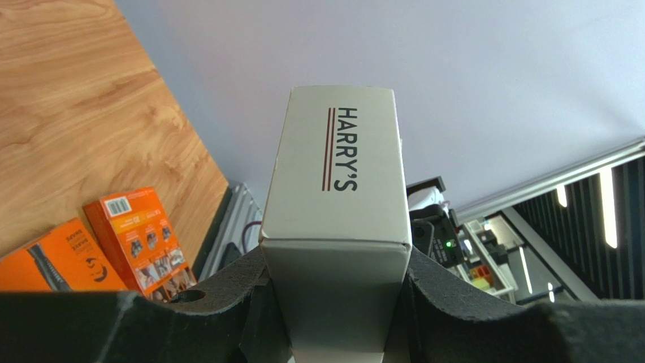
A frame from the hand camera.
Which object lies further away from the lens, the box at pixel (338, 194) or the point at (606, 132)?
the point at (606, 132)
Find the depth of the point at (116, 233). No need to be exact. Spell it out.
forty centimetres
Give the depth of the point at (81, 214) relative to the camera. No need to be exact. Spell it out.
forty centimetres
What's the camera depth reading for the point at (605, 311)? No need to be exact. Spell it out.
three centimetres
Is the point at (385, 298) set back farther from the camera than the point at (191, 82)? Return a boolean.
false
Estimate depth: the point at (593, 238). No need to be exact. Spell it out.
three hundred seventy-three centimetres
